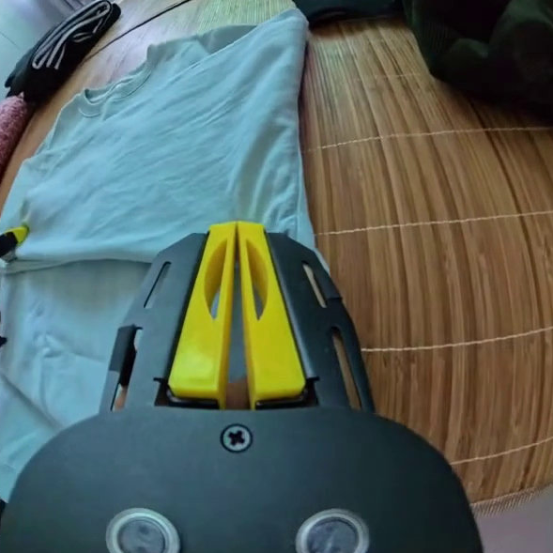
Judging from the image, how far is the point at 371,53 from the point at 106,128, in cm?
Just about 29.5 centimeters.
Judging by depth only, is the point at 310,332 nearer to the viewer than the point at 450,192? Return a boolean.
True
What is the distance between the camera and the point at 371,53, in cm?
Roughly 16.6 centimeters from the viewpoint.
From the camera, how far is the point at 176,365, in cm?
6.6 centimeters, roughly.
